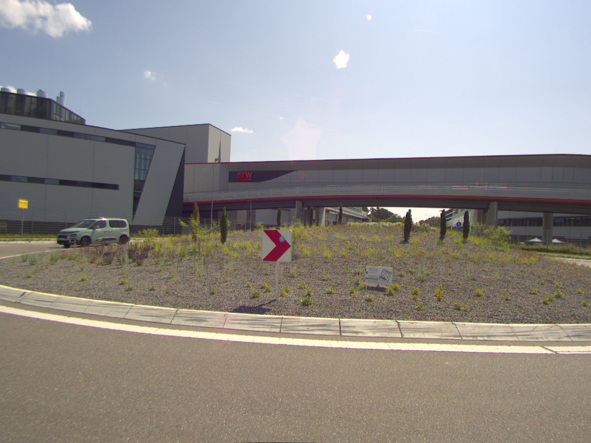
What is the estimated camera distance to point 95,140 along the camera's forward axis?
157ft

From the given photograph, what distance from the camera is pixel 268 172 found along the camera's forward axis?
66534 mm

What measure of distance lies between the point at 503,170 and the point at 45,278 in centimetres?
6012

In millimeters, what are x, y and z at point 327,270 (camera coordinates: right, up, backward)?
(713, -1054, -8133)

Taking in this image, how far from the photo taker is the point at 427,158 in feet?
188

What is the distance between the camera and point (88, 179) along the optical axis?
155ft

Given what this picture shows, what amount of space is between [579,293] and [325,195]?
4548 cm

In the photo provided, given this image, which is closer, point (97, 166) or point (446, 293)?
point (446, 293)

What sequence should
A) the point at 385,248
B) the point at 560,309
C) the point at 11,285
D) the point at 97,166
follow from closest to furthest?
the point at 560,309 → the point at 11,285 → the point at 385,248 → the point at 97,166

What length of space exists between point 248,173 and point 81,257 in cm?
5846

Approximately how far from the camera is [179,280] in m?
7.11

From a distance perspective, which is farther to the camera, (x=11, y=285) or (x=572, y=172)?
(x=572, y=172)

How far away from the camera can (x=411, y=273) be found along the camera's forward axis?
8089mm

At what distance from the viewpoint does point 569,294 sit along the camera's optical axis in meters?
7.33

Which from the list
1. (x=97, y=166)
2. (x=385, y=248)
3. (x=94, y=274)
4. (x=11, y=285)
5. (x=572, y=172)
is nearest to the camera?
(x=11, y=285)

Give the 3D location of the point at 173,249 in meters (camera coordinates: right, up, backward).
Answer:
(-3.84, -0.83, -11.24)

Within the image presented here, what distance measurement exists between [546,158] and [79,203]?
2536 inches

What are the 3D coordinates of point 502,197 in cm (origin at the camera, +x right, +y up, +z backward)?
(2546, 285, -4601)

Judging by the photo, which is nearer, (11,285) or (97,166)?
(11,285)

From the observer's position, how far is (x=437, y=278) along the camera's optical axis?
25.1ft

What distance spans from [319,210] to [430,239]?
50373 mm

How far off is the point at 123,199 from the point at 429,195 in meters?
41.7

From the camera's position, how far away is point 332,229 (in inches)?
716
